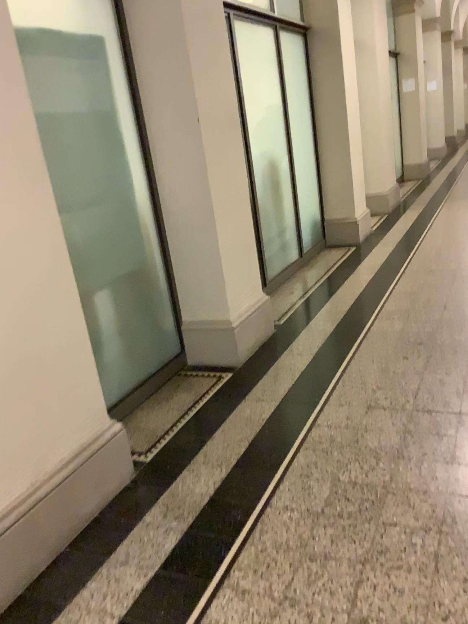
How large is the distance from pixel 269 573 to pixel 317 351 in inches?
72.0

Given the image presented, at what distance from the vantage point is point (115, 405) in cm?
297

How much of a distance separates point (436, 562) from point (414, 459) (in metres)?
0.56

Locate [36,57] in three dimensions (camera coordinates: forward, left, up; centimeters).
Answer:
(239, 82, 105)

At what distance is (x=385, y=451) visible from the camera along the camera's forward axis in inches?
92.6

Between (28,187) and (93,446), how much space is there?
1.01 metres

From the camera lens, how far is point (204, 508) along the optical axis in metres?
2.15

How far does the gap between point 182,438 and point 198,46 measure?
2.05 meters

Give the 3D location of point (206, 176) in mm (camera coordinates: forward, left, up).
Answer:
(3168, 149, 746)

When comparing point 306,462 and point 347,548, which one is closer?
point 347,548

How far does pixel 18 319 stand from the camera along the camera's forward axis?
6.31ft

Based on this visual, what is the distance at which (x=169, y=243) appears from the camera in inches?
133

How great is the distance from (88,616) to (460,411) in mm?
1746

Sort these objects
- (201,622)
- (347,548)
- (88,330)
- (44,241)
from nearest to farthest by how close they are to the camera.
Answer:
(201,622)
(347,548)
(44,241)
(88,330)

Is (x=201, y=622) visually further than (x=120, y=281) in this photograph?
No

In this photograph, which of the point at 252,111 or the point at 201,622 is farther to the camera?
the point at 252,111

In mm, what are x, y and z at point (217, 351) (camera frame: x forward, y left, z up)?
(3485, 98, -243)

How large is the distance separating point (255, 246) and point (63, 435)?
239 centimetres

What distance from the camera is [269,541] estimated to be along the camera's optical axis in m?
1.93

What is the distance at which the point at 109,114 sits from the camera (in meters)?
3.01

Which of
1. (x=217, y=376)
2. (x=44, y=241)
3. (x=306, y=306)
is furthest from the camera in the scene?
(x=306, y=306)

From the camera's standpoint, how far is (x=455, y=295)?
4.02 meters

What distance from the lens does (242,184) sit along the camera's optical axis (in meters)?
3.61
